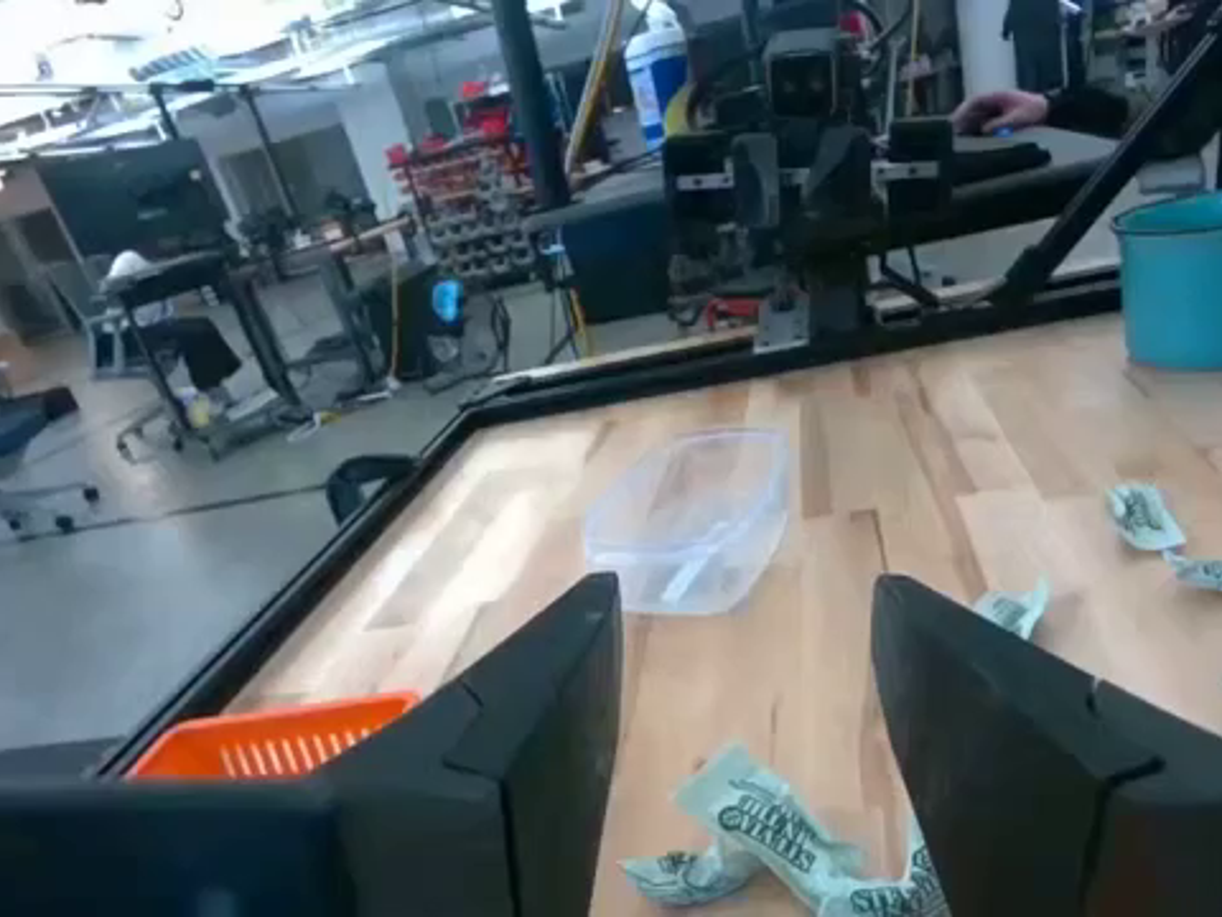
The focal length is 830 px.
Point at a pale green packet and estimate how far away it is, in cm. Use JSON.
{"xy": [737, 793], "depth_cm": 25.5}
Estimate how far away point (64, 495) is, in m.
3.19
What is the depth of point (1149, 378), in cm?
40.8
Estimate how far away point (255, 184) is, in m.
3.58
